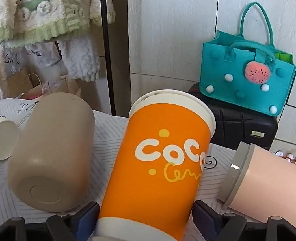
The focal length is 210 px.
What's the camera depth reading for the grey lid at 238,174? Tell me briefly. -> The grey lid at 238,174 is at a depth of 15.3cm.
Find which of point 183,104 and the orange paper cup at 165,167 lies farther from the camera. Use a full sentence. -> Between point 183,104 and the orange paper cup at 165,167, the greater distance from the camera belongs to point 183,104.
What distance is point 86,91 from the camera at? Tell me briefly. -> The camera is separated from point 86,91 by 112.6cm.
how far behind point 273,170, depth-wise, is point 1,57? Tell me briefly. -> The depth of point 1,57 exceeds that of point 273,170 by 58.0cm.
